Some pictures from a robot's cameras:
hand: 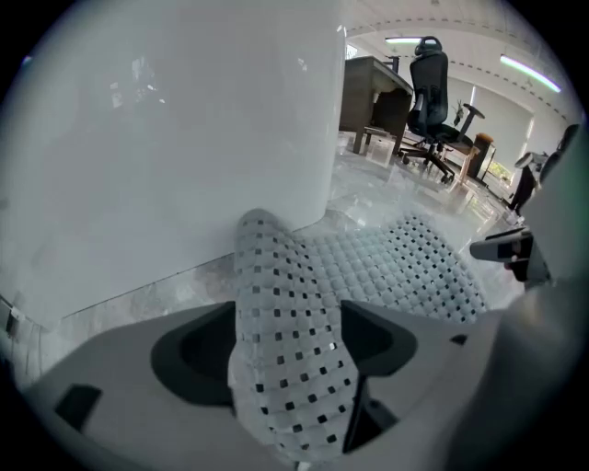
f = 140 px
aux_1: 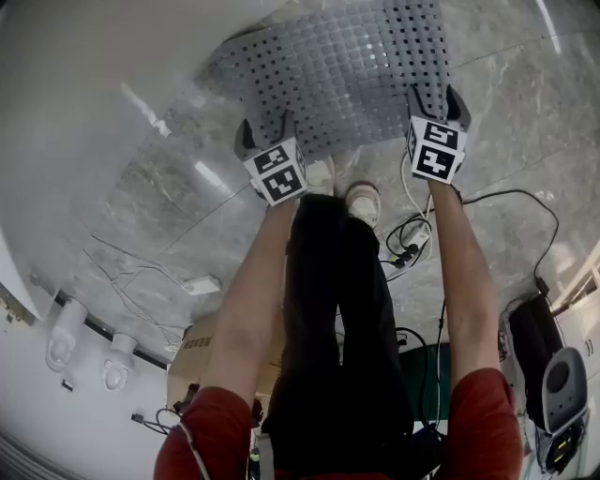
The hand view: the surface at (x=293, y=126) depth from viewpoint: 188 millimetres
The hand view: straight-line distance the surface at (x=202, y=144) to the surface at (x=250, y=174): 83 millimetres
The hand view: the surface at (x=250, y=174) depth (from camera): 206 millimetres
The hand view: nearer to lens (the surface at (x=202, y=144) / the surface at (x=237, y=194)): the surface at (x=202, y=144)
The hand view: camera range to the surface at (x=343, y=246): 289 millimetres
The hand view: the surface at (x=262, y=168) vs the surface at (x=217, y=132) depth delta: 64 millimetres
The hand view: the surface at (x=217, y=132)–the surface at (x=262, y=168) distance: 86 millimetres
